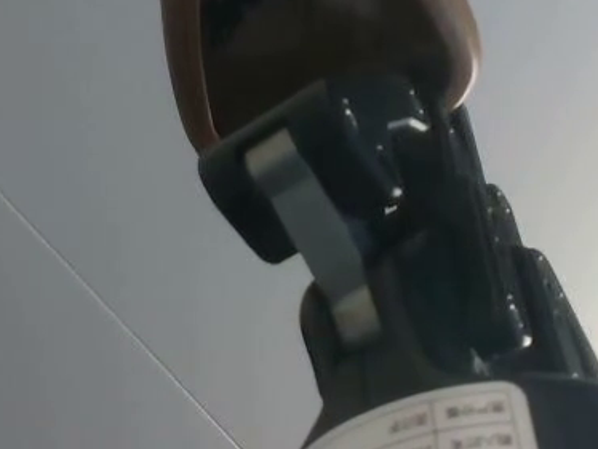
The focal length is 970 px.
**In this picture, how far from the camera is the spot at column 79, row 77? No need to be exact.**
118 cm

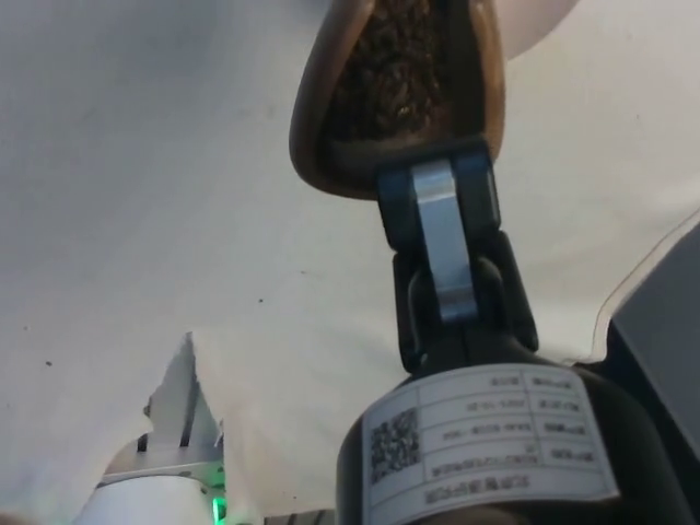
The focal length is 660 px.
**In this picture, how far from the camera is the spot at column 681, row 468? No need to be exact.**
133 cm

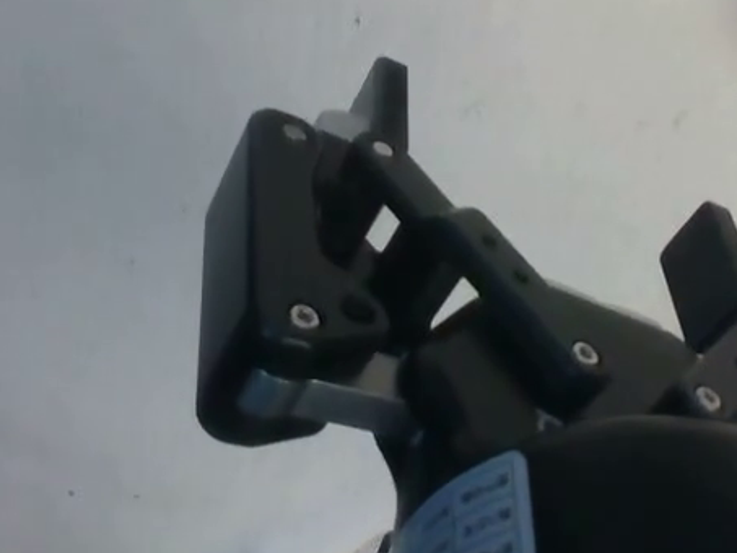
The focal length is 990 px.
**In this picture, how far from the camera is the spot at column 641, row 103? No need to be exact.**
46 cm

